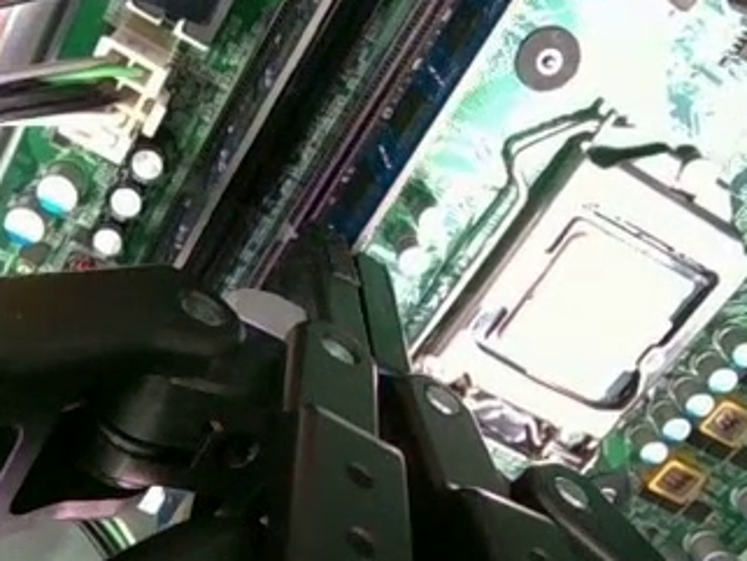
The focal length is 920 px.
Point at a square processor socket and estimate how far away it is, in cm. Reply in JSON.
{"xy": [615, 268], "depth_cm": 18.6}
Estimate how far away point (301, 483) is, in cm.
8.7
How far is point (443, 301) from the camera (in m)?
0.19
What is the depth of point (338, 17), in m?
0.16
